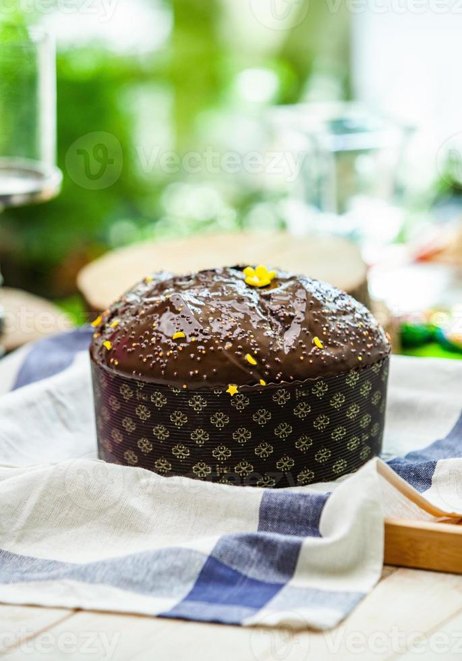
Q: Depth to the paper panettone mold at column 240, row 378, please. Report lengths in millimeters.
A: 737 millimeters.
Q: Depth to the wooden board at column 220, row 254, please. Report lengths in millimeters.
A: 1041 millimeters.
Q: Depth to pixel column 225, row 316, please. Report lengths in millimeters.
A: 755 millimeters.
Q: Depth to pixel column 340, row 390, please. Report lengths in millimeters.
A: 750 millimeters.
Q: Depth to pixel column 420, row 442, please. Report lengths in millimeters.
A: 821 millimeters.
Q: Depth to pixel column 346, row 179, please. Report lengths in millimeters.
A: 1066 millimeters.
